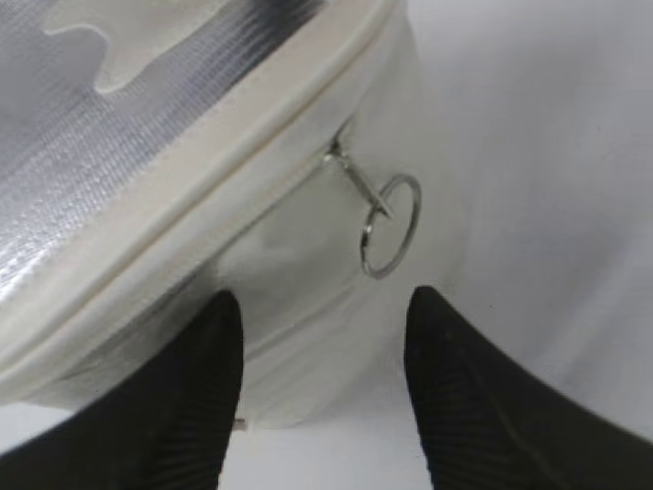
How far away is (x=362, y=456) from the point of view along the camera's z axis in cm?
14.7

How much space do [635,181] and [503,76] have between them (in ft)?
0.180

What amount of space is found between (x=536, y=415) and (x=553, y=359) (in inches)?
3.03

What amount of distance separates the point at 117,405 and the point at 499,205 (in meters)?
0.124

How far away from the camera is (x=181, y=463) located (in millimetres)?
77

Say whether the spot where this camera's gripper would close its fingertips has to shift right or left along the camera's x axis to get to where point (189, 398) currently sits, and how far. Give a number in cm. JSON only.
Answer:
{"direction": "left", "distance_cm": 2.1}

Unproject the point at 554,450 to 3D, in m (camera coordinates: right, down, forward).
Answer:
(0.027, 0.027, 0.061)

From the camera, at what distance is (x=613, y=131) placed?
154 mm

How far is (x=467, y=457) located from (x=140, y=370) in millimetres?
55

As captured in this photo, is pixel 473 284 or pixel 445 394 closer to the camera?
pixel 445 394

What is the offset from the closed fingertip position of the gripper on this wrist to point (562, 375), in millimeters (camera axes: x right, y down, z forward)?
(64, 15, 15)

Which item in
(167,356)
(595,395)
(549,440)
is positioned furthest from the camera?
(595,395)

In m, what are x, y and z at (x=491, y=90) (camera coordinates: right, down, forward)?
(0.056, -0.047, 0.173)

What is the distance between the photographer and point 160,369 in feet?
0.278

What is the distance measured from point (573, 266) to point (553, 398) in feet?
0.264

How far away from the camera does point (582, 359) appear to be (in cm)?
13.6

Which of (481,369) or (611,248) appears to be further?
(611,248)

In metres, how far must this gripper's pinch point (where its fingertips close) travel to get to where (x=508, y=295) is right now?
0.061

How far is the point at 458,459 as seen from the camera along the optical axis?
8.3cm

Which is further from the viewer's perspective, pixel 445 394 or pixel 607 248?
pixel 607 248

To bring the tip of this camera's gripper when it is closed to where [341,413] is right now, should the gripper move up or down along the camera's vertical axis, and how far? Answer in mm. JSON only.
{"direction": "down", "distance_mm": 32}

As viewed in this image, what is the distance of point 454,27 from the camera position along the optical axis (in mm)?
186

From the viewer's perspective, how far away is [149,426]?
6.9cm

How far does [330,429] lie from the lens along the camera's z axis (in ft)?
0.504

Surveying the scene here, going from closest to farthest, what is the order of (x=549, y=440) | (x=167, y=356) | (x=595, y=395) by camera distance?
1. (x=549, y=440)
2. (x=167, y=356)
3. (x=595, y=395)

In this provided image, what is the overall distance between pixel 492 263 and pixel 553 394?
0.080 m

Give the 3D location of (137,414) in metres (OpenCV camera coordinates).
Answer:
(-0.027, 0.027, 0.072)
